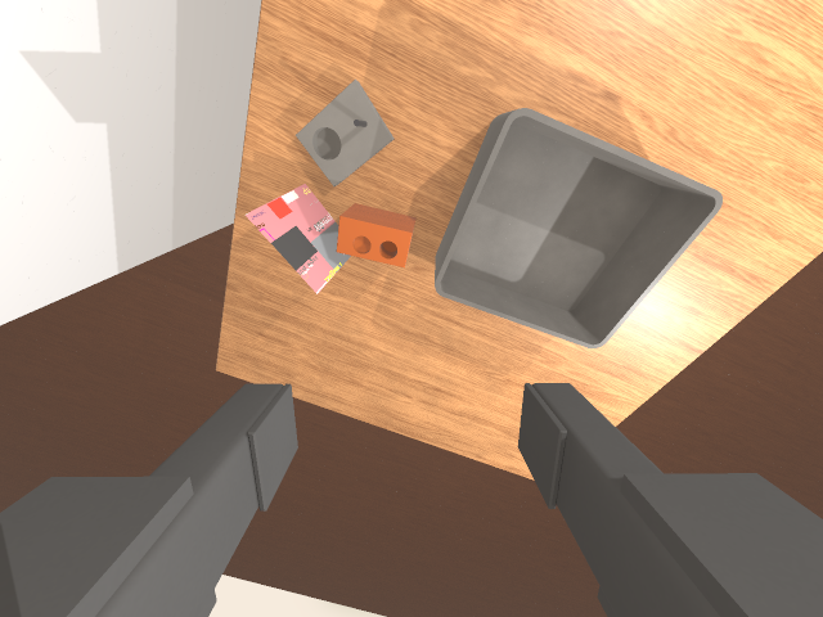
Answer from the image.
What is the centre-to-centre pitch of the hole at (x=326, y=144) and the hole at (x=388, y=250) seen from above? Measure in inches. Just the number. 5.1
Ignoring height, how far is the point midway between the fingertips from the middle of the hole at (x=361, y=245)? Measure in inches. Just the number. 3.4
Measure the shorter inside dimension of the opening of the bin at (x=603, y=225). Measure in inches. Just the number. 7.3
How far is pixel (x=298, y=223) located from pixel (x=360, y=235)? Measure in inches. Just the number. 3.0
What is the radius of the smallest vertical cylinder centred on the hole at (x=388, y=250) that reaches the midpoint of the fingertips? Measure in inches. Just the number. 2.5
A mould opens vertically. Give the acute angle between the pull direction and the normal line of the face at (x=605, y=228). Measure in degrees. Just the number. 0
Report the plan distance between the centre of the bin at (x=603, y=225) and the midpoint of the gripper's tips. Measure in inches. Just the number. 5.8
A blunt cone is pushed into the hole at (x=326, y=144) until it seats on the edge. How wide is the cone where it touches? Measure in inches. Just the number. 1.3
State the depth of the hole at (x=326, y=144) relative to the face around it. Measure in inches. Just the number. 0.6
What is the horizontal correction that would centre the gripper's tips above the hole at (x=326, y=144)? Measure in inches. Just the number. 5.4
